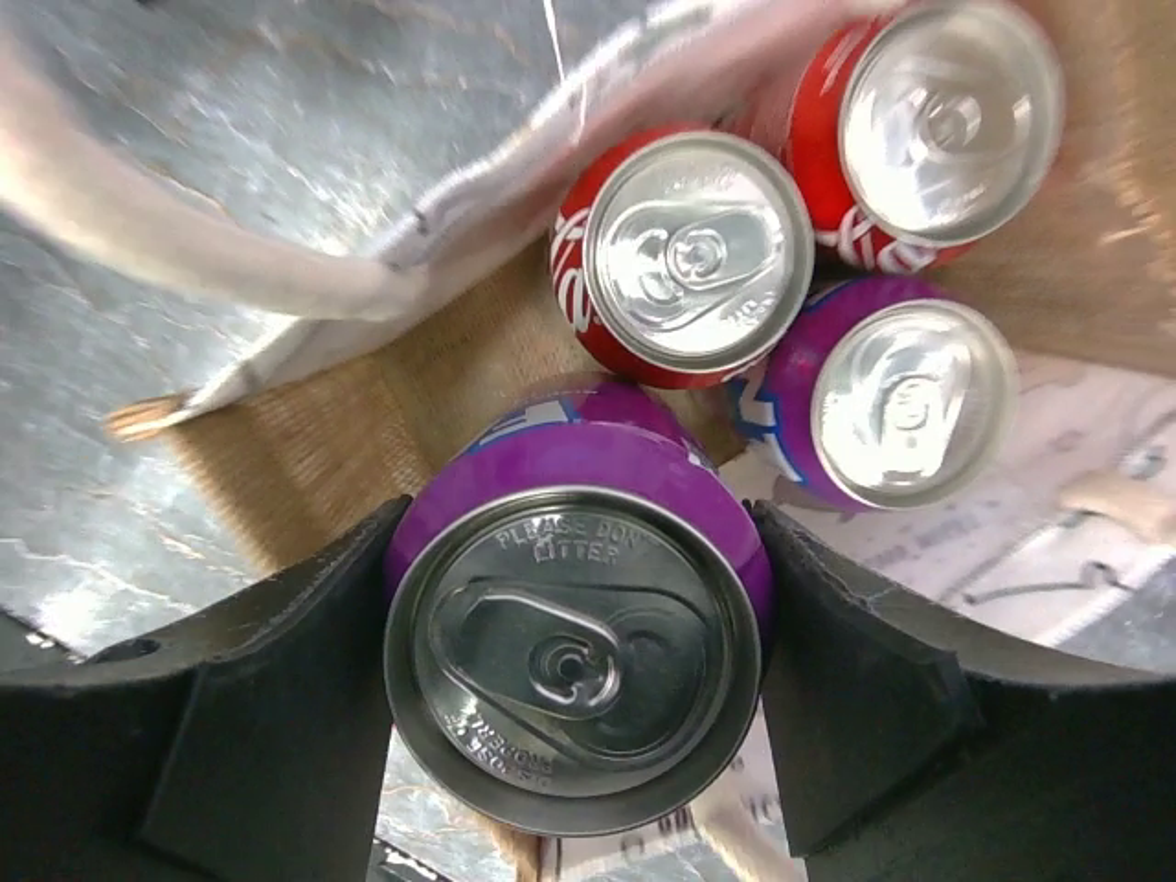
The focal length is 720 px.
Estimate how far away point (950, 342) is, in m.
0.177
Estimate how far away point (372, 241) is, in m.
0.266
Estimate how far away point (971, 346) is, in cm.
17.8
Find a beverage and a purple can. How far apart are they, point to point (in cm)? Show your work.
Beverage: at (684, 234), depth ~ 16.5 cm
Purple can: at (581, 577), depth ~ 9.9 cm
Offset in the image plane ~ 7.1 cm
Depth offset = 16.5 - 9.9 = 6.6 cm
Straight-line distance = sqrt(offset in the image plane**2 + depth offset**2) = sqrt(7.1**2 + 6.6**2) = 9.7 cm
